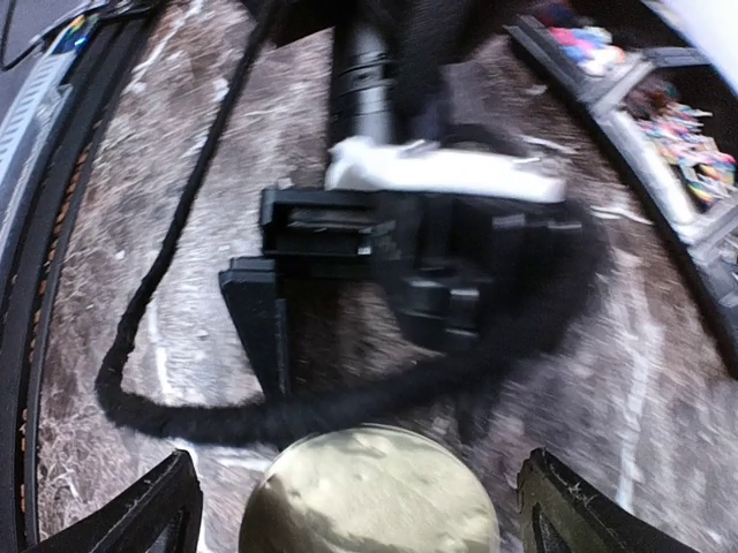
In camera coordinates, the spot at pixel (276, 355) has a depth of 5.2 in.
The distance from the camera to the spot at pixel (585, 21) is 12.4 in.
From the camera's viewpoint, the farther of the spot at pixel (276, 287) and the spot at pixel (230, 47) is the spot at pixel (230, 47).
